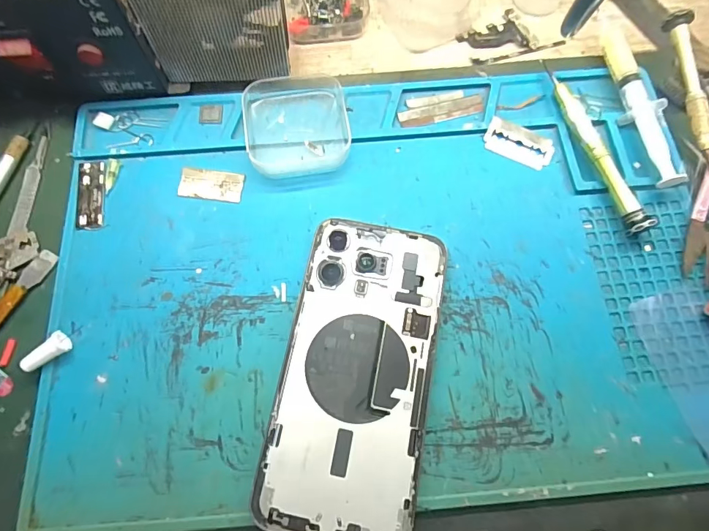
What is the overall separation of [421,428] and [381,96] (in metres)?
0.20

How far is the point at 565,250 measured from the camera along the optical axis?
0.810 feet

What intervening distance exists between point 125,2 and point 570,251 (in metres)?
0.28

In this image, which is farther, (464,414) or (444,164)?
(444,164)

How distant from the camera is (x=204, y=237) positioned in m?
0.24

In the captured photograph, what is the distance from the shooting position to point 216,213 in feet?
0.82

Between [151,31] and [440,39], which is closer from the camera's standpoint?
[151,31]

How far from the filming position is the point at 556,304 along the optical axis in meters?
0.24

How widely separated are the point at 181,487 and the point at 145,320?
88mm

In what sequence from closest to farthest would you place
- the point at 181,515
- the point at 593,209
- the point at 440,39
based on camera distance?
1. the point at 181,515
2. the point at 593,209
3. the point at 440,39

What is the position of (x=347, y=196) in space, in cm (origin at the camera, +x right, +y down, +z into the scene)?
(-0.4, -4.3, 25.5)

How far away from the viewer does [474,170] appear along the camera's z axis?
262 millimetres

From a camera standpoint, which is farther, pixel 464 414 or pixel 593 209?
pixel 593 209

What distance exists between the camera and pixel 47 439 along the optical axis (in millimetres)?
212

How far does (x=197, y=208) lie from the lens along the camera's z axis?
0.25m

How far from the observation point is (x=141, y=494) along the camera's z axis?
0.21 meters

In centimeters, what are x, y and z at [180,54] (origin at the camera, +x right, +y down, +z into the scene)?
(-10.7, -12.9, 24.8)

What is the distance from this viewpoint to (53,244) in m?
0.24

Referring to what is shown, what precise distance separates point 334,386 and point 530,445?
103 mm

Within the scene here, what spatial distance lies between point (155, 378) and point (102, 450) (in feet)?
0.13

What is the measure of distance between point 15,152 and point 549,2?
1.241 feet

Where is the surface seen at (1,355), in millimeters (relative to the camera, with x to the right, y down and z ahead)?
(-192, 49, 224)

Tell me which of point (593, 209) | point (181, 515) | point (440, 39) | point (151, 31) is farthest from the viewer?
point (440, 39)
